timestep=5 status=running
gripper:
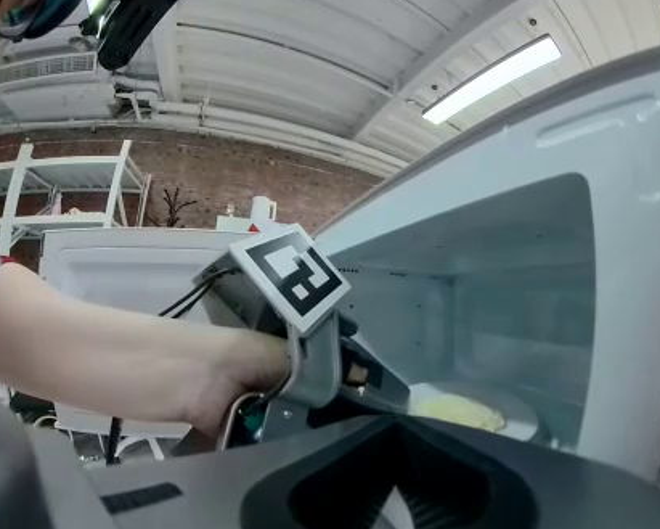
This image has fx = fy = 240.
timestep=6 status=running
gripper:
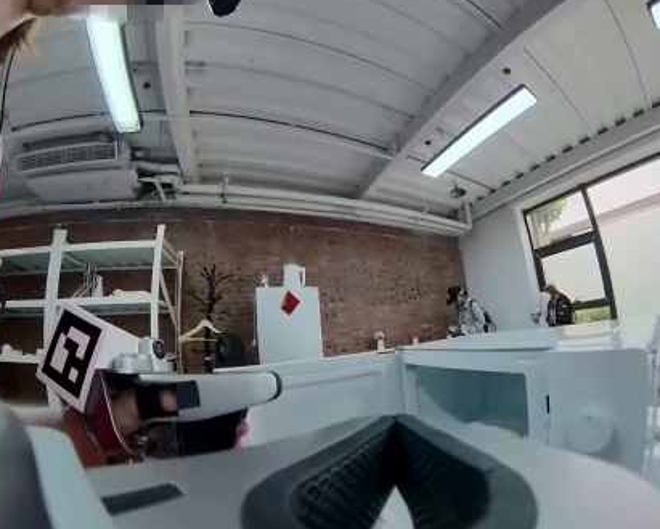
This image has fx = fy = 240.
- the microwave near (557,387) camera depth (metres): 0.14
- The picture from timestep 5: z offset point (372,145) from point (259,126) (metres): 0.69
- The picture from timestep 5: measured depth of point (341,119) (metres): 2.52
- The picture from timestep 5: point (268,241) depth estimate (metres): 0.16
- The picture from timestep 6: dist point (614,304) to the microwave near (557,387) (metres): 3.10
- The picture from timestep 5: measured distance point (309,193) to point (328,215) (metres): 0.30
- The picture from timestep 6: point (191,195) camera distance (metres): 2.36
